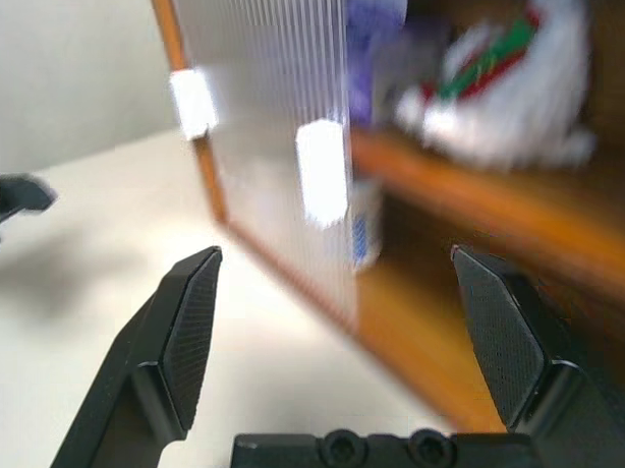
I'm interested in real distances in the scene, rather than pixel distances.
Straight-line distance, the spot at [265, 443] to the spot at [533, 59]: 25.0 centimeters.
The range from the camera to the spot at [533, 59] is 22.8 centimeters.
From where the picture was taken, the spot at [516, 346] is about 7.7 centimeters away.
